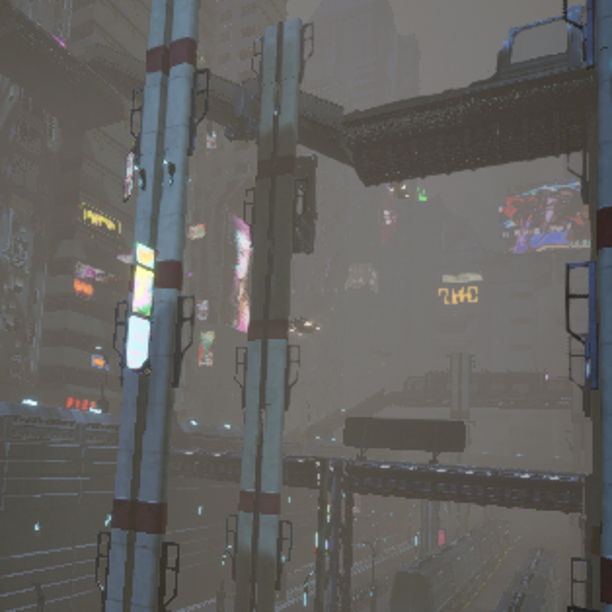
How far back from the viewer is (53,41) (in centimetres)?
4228

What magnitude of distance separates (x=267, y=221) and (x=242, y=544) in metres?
17.2

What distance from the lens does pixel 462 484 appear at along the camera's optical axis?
35.7m

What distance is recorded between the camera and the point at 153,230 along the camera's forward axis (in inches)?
950

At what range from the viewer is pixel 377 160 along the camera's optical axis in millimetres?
36220

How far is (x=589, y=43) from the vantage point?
20.0m

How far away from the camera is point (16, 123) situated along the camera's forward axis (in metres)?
46.5

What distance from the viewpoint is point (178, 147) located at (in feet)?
79.9

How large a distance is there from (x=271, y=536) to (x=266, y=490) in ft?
7.63

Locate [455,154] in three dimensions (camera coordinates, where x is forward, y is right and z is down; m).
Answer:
(35.14, 7.24, -7.55)

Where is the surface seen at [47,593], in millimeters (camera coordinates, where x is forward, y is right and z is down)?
(31577, -14480, 16137)

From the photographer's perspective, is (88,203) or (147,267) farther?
(88,203)

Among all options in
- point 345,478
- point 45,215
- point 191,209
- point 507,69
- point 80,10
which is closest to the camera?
point 507,69

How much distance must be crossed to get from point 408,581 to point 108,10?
53399 millimetres

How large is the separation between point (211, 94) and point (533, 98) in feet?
58.3

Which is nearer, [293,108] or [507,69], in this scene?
[507,69]

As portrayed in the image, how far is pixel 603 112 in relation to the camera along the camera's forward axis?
19.1 meters

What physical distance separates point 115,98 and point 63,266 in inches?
545

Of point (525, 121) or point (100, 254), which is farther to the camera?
point (100, 254)

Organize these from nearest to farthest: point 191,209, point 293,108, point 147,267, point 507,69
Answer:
point 147,267
point 507,69
point 293,108
point 191,209

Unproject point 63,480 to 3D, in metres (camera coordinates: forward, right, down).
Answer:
(33.51, -14.13, 10.12)

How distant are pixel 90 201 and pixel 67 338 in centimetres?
1229

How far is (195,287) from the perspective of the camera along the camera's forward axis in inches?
3024
